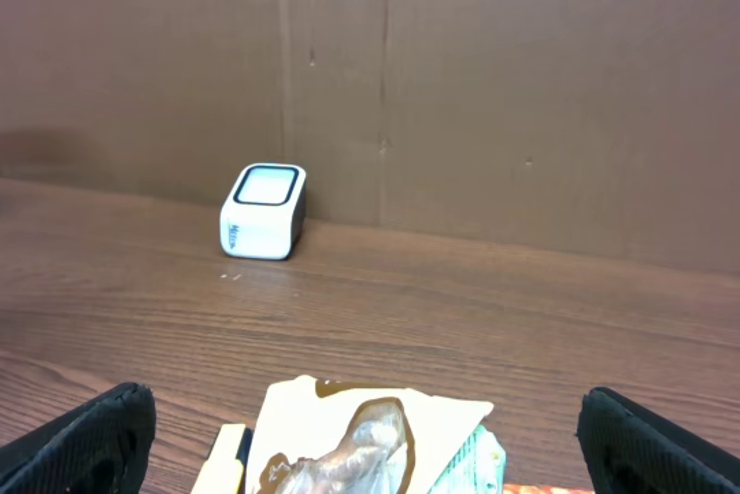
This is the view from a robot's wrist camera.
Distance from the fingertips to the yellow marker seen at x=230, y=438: 221 millimetres.
